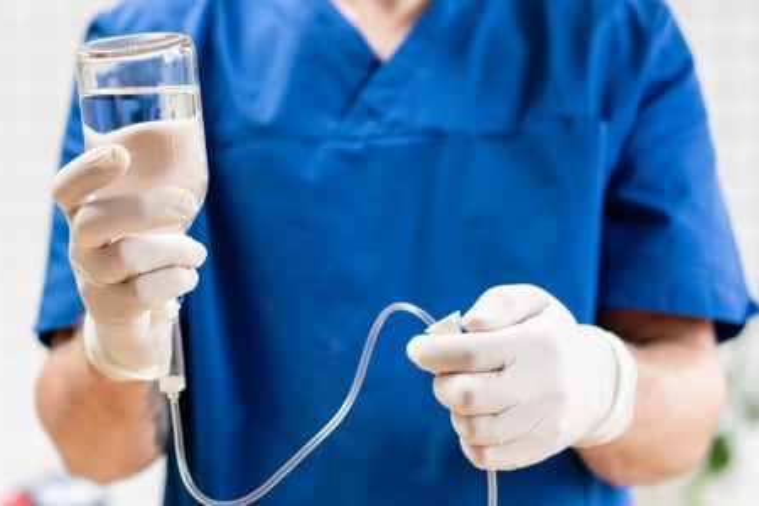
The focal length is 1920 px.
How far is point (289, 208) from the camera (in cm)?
144.9
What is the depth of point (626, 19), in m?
1.46
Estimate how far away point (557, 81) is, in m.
1.44
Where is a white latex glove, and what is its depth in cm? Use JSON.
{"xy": [127, 263], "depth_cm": 121.2}
